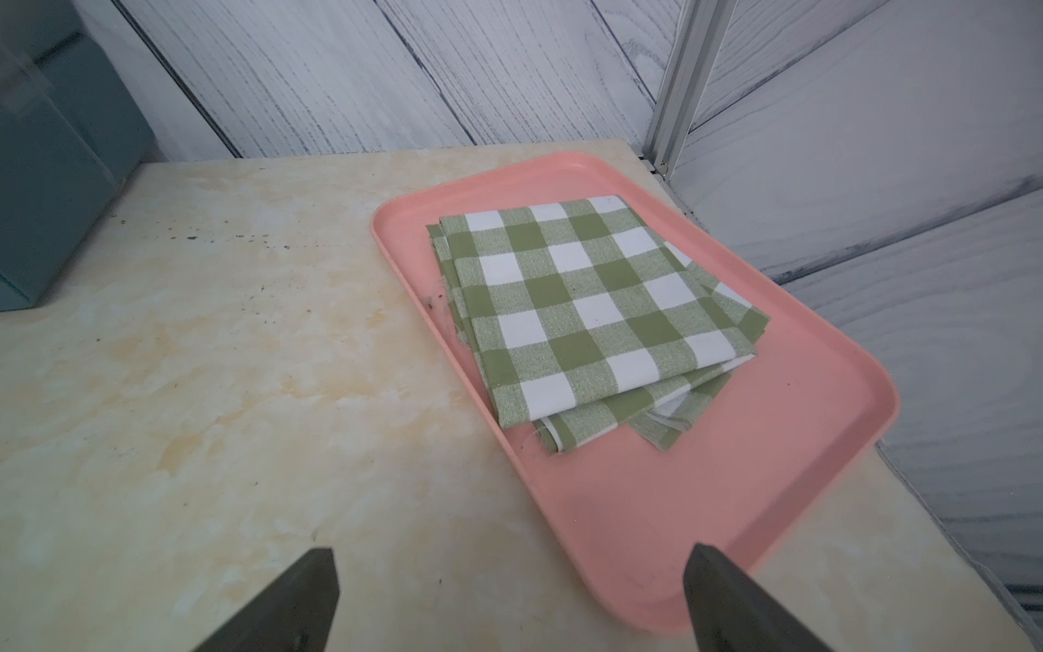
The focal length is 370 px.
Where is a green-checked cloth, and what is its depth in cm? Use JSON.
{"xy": [592, 315], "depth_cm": 21.6}
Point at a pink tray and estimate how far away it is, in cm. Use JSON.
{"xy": [628, 501], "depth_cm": 16.6}
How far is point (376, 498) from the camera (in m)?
0.168
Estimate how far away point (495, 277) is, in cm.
23.3
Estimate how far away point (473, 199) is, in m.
0.310
